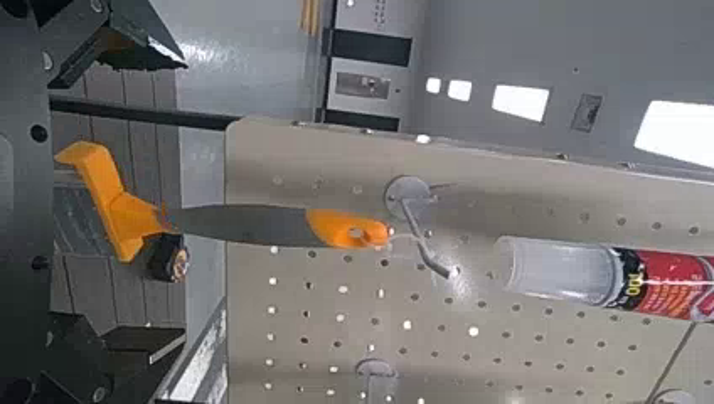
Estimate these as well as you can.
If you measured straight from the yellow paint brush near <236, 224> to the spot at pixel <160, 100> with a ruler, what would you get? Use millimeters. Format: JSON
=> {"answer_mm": 603}
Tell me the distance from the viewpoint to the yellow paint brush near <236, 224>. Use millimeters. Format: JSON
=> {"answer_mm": 188}
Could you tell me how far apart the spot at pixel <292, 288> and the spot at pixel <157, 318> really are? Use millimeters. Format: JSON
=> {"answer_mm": 612}
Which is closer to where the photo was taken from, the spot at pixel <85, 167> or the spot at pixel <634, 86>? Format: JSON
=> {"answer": "spot at pixel <85, 167>"}
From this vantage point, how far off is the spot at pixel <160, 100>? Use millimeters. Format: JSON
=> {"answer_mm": 668}
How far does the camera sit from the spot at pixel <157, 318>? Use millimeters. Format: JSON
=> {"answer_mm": 760}
